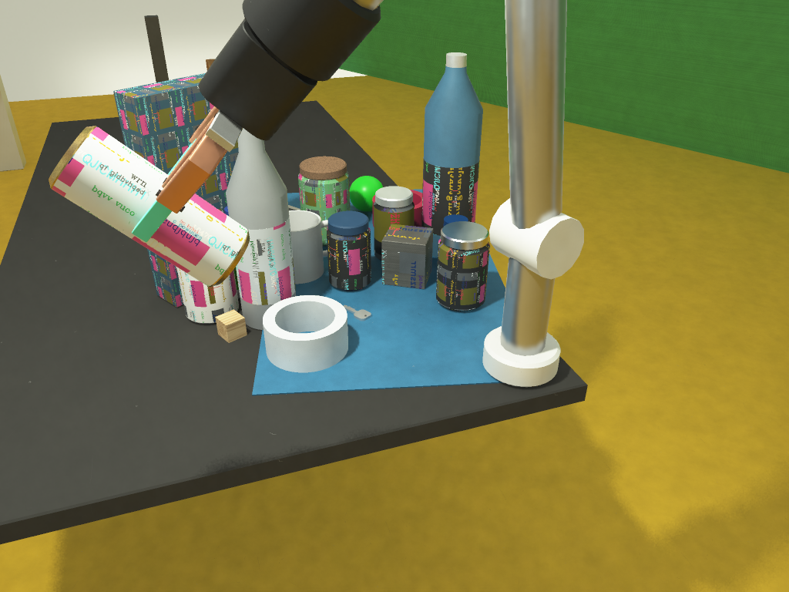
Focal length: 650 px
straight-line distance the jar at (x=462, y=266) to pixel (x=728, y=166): 324 cm
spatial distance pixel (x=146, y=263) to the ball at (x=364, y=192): 40 cm
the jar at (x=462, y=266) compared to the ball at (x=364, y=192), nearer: the jar
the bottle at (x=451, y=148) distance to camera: 97 cm
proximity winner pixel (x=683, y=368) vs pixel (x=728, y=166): pixel (x=683, y=368)
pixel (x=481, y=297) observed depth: 92 cm
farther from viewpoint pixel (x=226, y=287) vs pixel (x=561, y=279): pixel (x=561, y=279)
